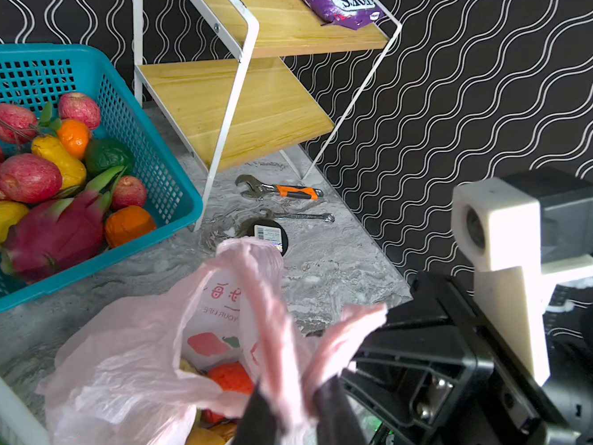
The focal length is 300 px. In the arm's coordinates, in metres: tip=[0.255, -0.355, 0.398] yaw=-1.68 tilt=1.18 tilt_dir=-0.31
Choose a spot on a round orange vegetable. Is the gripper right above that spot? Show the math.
Round orange vegetable: at (131, 223)
Where the gripper would land: (163, 443)
Gap right in the image ≈ -0.109 m
Gap up in the image ≈ 0.230 m
Image right, in the arm's axes = (cos(yaw), sin(yaw)) = (cos(-1.68), sin(-1.68)) = (-0.109, -0.994)
Image up, in the arm's axes = (-sin(yaw), cos(yaw)) = (0.994, -0.109)
Move = gap right × image right + gap up × image up = -0.109 × (-0.109, -0.994) + 0.230 × (0.994, -0.109) = (0.241, 0.083) m
Goal = tip + move = (0.255, -0.355) + (0.241, 0.083) = (0.496, -0.272) m
Distance to move = √(0.241² + 0.083²) = 0.255 m
Lined up (within 0.02 m)? 0.255 ≥ 0.02, so no
